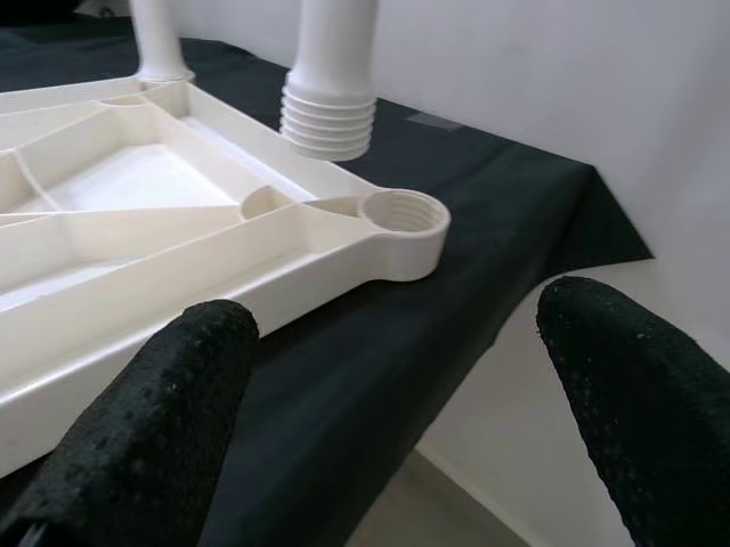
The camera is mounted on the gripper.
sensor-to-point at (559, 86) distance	42.4 centimetres
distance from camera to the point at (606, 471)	7.8 centimetres
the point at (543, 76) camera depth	42.9 centimetres
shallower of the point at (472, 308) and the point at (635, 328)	The point at (635, 328)
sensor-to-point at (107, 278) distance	20.2 centimetres
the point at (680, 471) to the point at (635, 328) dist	2.1 centimetres
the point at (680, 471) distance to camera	6.0 centimetres
